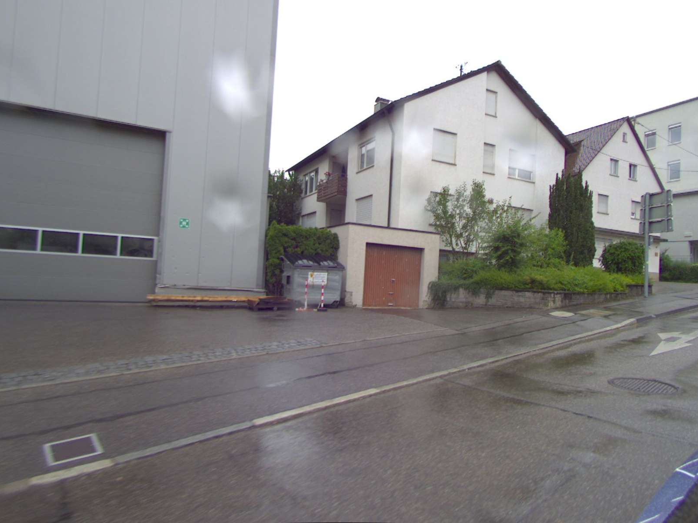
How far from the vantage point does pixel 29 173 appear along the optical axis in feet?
38.2

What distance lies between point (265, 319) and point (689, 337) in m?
9.22

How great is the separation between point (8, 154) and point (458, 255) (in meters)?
15.1

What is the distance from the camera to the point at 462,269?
15856 millimetres

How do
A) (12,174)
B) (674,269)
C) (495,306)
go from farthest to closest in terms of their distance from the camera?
(674,269)
(495,306)
(12,174)

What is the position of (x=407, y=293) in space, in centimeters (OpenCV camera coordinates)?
(211, 112, 1566)

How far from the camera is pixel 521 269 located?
14.1m

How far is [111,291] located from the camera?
12507 mm

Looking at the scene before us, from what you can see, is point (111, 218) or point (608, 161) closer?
point (111, 218)

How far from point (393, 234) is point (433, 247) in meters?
1.79

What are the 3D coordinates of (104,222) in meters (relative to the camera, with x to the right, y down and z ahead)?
(-7.09, -1.07, 12.44)

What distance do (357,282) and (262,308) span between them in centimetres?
350

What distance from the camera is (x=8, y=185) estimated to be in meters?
11.5

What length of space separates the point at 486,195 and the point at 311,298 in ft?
37.7

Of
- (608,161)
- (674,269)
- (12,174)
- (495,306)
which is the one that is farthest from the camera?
(674,269)

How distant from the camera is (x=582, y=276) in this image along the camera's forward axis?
14.1 metres

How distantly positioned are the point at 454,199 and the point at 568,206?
5558mm

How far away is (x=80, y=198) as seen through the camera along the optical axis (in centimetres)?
1216

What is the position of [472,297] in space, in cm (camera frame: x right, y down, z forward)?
(416, 117, 1466)

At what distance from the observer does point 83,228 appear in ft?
40.1

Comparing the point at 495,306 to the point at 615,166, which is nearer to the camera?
the point at 495,306

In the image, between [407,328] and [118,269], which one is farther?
[118,269]

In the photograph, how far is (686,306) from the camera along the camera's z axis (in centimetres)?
1460
